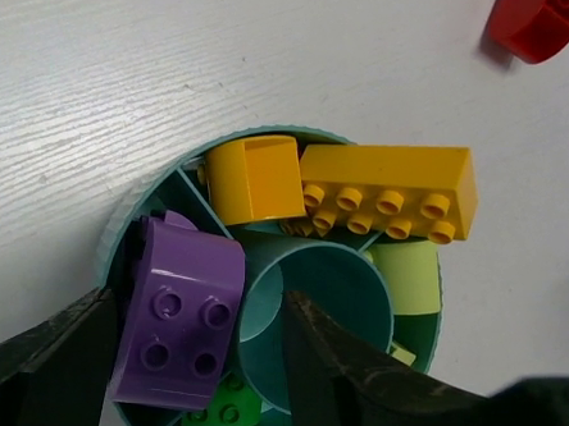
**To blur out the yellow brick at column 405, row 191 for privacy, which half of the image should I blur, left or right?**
Right.

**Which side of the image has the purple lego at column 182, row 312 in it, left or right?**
Left.

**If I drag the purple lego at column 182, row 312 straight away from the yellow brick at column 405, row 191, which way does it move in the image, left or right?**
Left.

